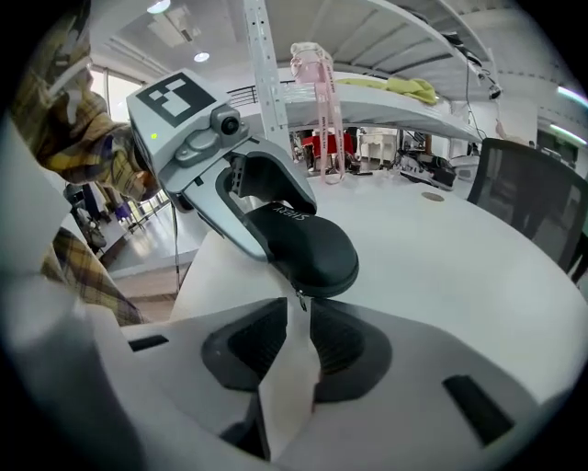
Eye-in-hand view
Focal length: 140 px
In this picture, how far from the camera is the spot at x=380, y=187 (inches)? 24.7
Give me the depth of the point seen at x=308, y=244. In inches, please. 4.4
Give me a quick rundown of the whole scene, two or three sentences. A person in a plaid shirt is at the left, next to a grey gripper with a square black-and-white marker that is holding a dark rounded object over a white table. The jaws of the gripper carrying this camera fill the bottom of the frame. Behind are a mesh-backed chair, a white shelf with yellow-green cloth on it, and a cluttered room.
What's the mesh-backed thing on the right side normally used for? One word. Sitting
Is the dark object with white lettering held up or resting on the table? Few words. Held up in a gripper
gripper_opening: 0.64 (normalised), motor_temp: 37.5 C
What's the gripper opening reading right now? 0.64 (normalised)
